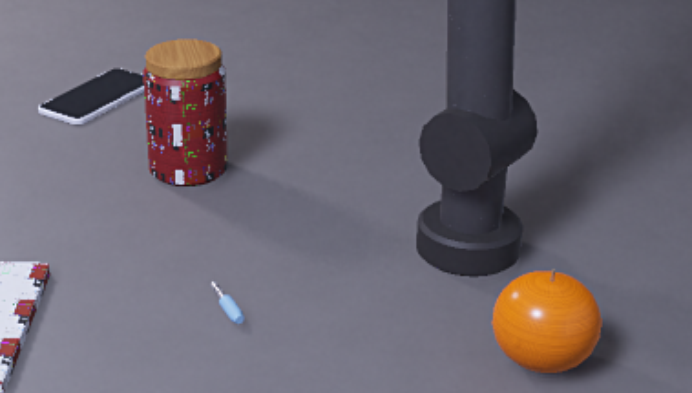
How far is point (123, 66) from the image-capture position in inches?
59.84

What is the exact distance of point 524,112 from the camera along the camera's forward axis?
3.516 feet

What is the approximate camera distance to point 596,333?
943 mm

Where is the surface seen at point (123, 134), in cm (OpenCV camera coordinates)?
(-25.6, -7.2, 134.1)

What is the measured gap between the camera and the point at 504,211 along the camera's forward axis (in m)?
1.132

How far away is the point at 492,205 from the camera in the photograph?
1082mm

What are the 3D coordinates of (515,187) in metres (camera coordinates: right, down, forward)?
(0.173, -0.009, 1.250)

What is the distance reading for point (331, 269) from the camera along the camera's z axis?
109.7cm

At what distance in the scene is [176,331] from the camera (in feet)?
3.279

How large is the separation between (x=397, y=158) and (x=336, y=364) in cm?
38.5

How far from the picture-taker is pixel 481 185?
106.8 centimetres
